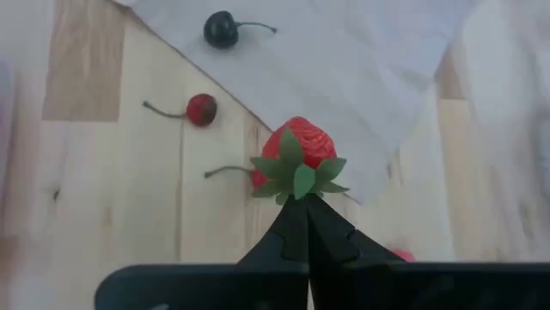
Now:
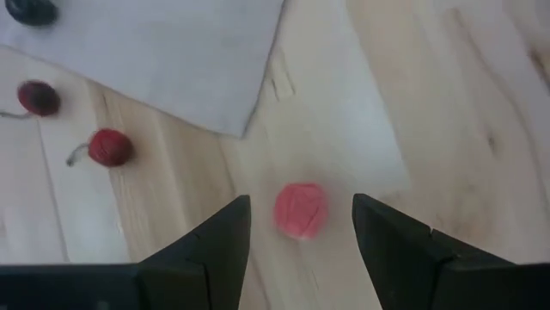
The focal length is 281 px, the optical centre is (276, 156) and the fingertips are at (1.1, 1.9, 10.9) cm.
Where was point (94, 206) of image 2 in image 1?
[222, 225]
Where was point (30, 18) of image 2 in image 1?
[218, 41]
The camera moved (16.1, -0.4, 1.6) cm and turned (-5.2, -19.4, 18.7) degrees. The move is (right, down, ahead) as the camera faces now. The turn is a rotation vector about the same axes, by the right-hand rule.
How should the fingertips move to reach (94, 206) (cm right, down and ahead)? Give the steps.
Match in image 1: (222, 225)
Lens distortion: small
With the camera's turn undone = (222, 225) rotated by (5.2, 19.4, -18.7) degrees = (337, 197)
Shift in x = 337 − 94 = 243 px
Pixels from centre = 337 − 276 = 61 px
Depth = (focal length × move right − pixels from centre × move ahead) ÷ shift = (281 × 16.1 − 61 × 1.6) ÷ 243 = (4524.1 − 97.6) ÷ 243 = 4426.5 ÷ 243 = 18.2 cm
Right of the camera = (x − centre x) × depth ÷ focal length = (94 − 276) × 18.2 ÷ 281 = -11.8 cm
Down from the camera = (y − centre y) × depth ÷ focal length = (206 − 156) × 18.2 ÷ 281 = 3.2 cm
Offset = (right, down, depth) − fingertips = (-11.8, 3.2, 18.2) − (1.1, 1.9, 10.9) = (-12.9, 1.3, 7.3) cm
Between the fingers? no
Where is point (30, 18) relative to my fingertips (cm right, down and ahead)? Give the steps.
Match in image 1: (218, 41)
Lens distortion: small
With the camera's turn undone = (218, 41) rotated by (5.2, 19.4, -18.7) degrees = (274, 25)
Shift in x = 274 − 30 = 244 px
Pixels from centre = 274 − 276 = -2 px
Depth = (focal length × move right − pixels from centre × move ahead) ÷ shift = (281 × 16.1 − (-2) × 1.6) ÷ 244 = (4524.1 − (-3.2)) ÷ 244 = 4527.3 ÷ 244 = 18.6 cm
Right of the camera ≈ -16.5 cm
Down from the camera ≈ -9.2 cm
Offset = (right, down, depth) − fingertips = (-16.5, -9.2, 18.6) − (1.1, 1.9, 10.9) = (-17.6, -11.1, 7.7) cm
Between the fingers? no
